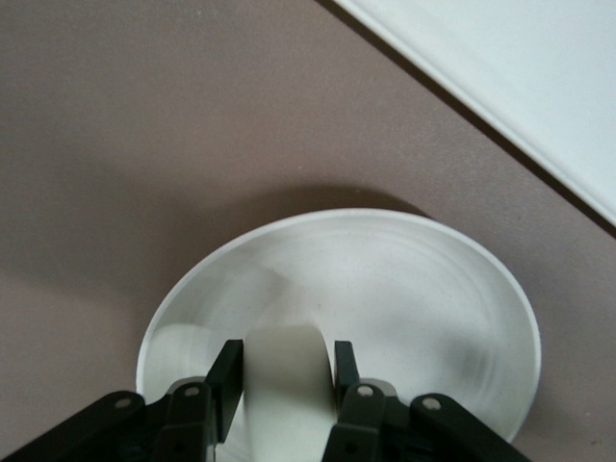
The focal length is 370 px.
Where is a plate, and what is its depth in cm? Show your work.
Location: (435, 317)
Edge pixels: (167, 295), (538, 335)
Apparent span = √((538 − 167)² + (335 − 295)²) = 373 px
Real span ≈ 17.4 cm
Depth = focal length × real span / apparent span = 370 × 17.4 / 373 = 17.3 cm
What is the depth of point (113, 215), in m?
0.17
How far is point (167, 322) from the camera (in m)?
0.16
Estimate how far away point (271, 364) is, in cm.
14.0
